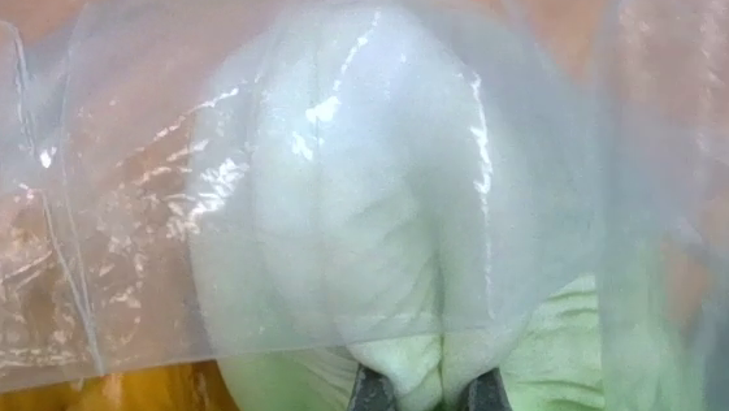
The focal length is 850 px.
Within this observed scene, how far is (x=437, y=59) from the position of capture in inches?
4.88

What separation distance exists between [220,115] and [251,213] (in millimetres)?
17

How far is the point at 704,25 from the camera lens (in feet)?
1.111

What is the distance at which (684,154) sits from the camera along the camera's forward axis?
1.072 feet

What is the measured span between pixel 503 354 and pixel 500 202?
0.88 inches

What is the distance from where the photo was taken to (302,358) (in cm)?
13.3

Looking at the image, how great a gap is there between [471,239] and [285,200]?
0.027 m

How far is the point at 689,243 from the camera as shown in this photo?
1.041 feet

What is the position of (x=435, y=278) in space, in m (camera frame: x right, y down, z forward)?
(0.011, 0.011, 0.123)

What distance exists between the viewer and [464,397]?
120mm

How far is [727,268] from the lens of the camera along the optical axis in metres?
0.316

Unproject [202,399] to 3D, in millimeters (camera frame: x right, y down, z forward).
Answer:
(-32, 39, 169)

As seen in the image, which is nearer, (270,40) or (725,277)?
(270,40)

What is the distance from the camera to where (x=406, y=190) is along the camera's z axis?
0.122 metres

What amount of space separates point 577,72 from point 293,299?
0.235 m

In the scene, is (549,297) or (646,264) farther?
(646,264)

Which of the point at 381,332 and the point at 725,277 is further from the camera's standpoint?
the point at 725,277

